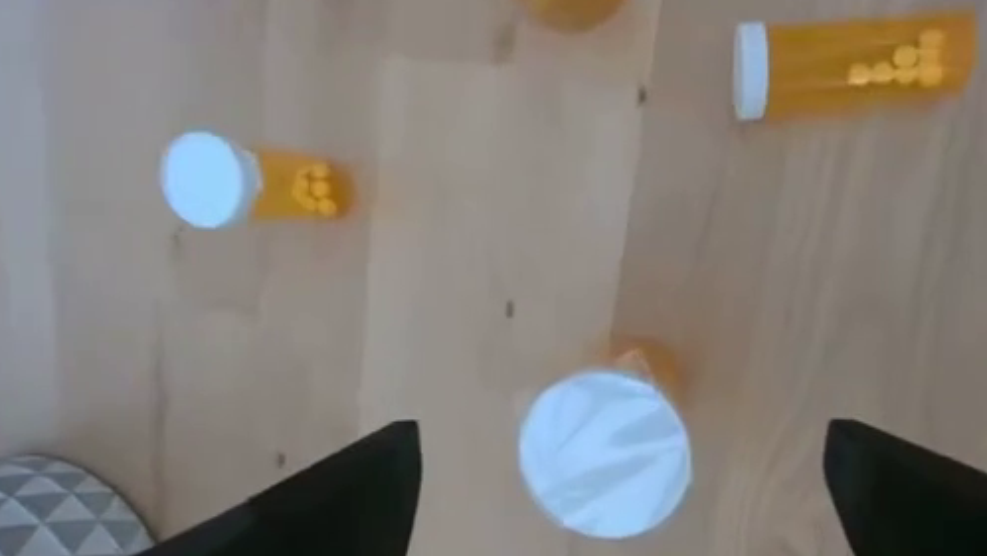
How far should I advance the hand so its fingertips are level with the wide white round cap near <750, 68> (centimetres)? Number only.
9.7

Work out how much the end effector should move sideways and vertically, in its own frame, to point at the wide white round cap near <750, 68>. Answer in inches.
1.6 to the right; 2.6 up

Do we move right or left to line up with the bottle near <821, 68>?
right

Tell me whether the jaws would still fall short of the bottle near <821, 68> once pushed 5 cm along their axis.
yes

